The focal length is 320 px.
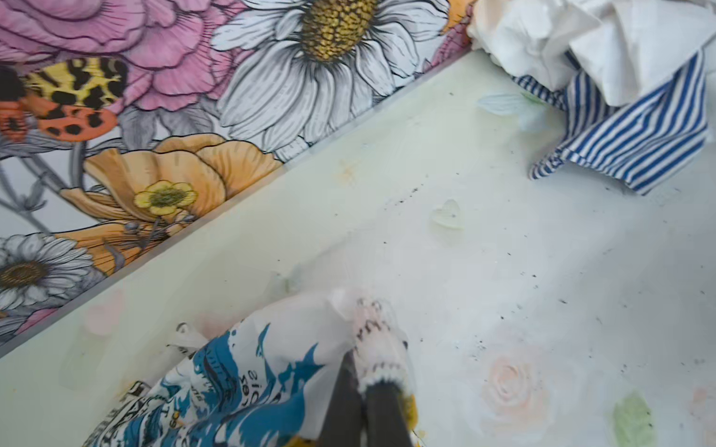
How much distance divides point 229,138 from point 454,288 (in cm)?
29.9

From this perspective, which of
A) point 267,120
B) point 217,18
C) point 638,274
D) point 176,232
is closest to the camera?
point 217,18

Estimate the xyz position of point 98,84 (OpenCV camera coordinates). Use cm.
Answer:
(-22.3, -11.3, 27.0)

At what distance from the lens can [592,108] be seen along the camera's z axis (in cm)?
32.2

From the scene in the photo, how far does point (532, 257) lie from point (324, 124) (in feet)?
0.978

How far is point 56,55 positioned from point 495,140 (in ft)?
1.401

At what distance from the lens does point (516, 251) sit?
32.9 centimetres

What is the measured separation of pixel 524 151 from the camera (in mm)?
366

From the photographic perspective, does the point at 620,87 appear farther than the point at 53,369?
No

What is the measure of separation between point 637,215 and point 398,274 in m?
0.249

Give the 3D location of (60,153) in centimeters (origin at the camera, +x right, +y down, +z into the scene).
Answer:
(-27.6, -6.2, 29.8)

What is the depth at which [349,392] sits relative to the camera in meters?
0.081

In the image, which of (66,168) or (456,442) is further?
(66,168)

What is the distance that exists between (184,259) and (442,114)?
37.2 cm

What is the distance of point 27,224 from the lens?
33.5 cm

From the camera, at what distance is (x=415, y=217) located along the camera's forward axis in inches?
14.38

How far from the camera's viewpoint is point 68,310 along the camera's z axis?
1.423 feet

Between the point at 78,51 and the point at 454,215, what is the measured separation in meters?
0.367

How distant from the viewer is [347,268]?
36.0 cm

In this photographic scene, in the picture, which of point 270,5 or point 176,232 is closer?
point 270,5

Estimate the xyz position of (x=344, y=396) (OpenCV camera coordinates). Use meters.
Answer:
(-0.003, 0.038, 0.079)

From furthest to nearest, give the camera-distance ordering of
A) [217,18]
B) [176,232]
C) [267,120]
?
[176,232]
[267,120]
[217,18]

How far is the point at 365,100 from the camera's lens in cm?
44.4
